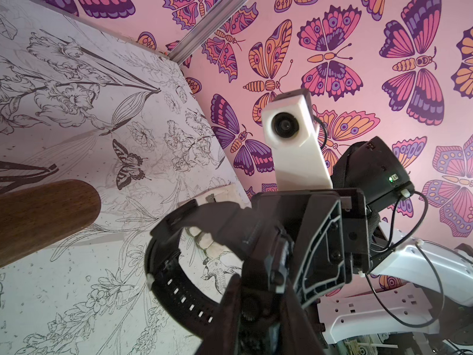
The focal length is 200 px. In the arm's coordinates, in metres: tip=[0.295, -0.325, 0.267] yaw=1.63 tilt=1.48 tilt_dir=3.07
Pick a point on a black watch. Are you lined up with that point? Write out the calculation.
Black watch: pixel (173, 292)
Where the gripper would land if lowered straight down: (180, 317)
Offset right in the image ≈ -0.009 m
Offset up in the image ≈ 0.010 m
Image right, in the arm's axes = (cos(yaw), sin(yaw)) = (cos(1.63), sin(1.63)) = (-0.059, 0.998)
Image up, in the arm's axes = (-sin(yaw), cos(yaw)) = (-0.998, -0.059)
Move = offset right * image right + offset up * image up = -0.009 * (-0.059, 0.998) + 0.010 * (-0.998, -0.059) = (-0.009, -0.010) m
Goal = tip + move = (0.295, -0.325) + (-0.009, -0.010) = (0.286, -0.335) m
Distance to move = sqrt((-0.009)^2 + (-0.010)^2) = 0.013 m
Lined up (within 0.02 m)? 0.013 < 0.02, so yes
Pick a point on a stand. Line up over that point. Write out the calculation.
Stand: pixel (38, 222)
Where the gripper would land if lowered straight down: (180, 317)
Offset right in the image ≈ -0.083 m
Offset up in the image ≈ 0.067 m
Image right, in the arm's axes = (cos(yaw), sin(yaw)) = (cos(1.63), sin(1.63)) = (-0.059, 0.998)
Image up, in the arm's axes = (-sin(yaw), cos(yaw)) = (-0.998, -0.059)
Move = offset right * image right + offset up * image up = -0.083 * (-0.059, 0.998) + 0.067 * (-0.998, -0.059) = (-0.062, -0.087) m
Goal = tip + move = (0.295, -0.325) + (-0.062, -0.087) = (0.233, -0.412) m
Distance to move = sqrt((-0.062)^2 + (-0.087)^2) = 0.107 m
Lined up to begin with (within 0.02 m)? 0.107 >= 0.02, so no
